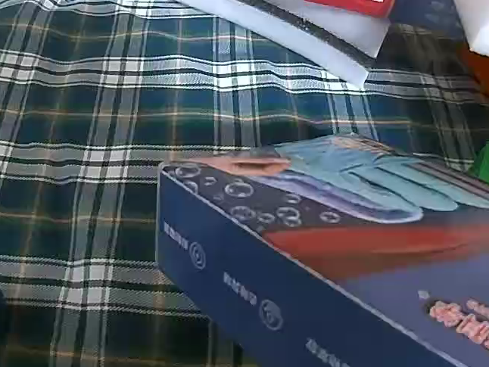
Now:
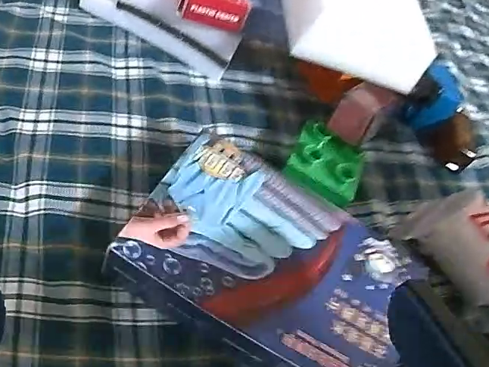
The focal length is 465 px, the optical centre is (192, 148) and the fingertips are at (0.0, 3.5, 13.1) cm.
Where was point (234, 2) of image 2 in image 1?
out of view
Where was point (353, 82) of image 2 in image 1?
out of view
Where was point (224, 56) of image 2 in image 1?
[367, 50]
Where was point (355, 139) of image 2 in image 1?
out of view
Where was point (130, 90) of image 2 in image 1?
[239, 108]
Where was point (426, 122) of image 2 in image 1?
out of view
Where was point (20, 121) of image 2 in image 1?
[84, 164]
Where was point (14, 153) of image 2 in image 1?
[72, 213]
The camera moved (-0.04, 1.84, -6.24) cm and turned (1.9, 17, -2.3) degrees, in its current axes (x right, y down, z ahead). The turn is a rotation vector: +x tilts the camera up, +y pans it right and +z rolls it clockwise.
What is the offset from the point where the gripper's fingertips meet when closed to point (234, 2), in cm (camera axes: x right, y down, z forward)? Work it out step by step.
Match in image 1: out of view, so can't triangulate
Depth by eye: about 19.2 cm
Right of the camera: about 1.8 cm
Down from the camera: about -6.3 cm
From the fingertips = (right, down, depth) - fingertips = (1.8, -6.3, 19.2) - (0.0, 3.5, 13.1) = (1.8, -9.8, 6.1) cm
Between the fingers? no
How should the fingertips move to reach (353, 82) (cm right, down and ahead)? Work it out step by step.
Match in image 1: out of view, so can't triangulate
Depth by eye: about 22.7 cm
Right of the camera: about 8.2 cm
Down from the camera: about -3.4 cm
From the fingertips = (right, down, depth) - fingertips = (8.2, -3.4, 22.7) - (0.0, 3.5, 13.1) = (8.2, -6.9, 9.6) cm
Between the fingers? no
